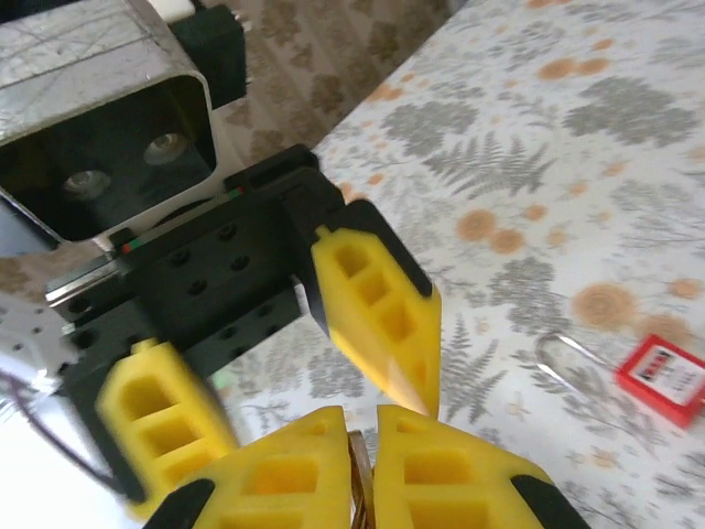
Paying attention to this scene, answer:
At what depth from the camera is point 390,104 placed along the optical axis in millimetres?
656

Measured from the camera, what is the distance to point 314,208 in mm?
140

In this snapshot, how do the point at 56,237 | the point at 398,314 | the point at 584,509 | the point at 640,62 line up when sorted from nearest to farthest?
the point at 56,237
the point at 398,314
the point at 584,509
the point at 640,62

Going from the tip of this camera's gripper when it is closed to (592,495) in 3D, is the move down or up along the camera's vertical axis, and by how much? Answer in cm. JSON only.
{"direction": "down", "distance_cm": 10.8}

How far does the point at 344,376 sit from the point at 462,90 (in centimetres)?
41.3

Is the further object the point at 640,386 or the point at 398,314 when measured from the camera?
the point at 640,386

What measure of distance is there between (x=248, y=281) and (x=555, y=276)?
0.29 m

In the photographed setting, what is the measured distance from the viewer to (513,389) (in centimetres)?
32.5

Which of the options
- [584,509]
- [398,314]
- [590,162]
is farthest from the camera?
[590,162]

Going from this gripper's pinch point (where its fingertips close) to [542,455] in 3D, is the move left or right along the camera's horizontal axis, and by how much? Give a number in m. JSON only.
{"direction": "right", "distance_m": 0.126}

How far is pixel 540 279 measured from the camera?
366mm

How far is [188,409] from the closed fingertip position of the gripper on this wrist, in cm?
4.7

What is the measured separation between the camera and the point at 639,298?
0.32 m

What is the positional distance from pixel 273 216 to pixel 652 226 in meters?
0.33

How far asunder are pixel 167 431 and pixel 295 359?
348 millimetres

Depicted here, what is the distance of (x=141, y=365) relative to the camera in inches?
4.45

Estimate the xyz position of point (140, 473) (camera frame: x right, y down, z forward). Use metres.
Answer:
(-0.053, 0.051, 0.104)

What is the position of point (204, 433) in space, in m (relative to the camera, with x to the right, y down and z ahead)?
(-0.039, 0.043, 0.109)

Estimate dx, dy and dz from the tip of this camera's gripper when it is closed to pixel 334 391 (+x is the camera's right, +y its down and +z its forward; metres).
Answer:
(-0.021, 0.085, 0.312)

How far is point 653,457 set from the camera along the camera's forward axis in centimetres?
26.0

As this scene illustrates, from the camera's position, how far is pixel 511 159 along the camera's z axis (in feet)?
1.52

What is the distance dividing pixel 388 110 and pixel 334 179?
0.14 meters

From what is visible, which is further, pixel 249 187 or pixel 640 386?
pixel 640 386

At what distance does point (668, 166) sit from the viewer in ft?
1.20

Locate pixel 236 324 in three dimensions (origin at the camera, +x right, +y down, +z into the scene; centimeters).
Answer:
(-4.5, 2.3, 16.3)

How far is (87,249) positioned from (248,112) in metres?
0.33

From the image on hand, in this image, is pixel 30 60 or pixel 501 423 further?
pixel 501 423
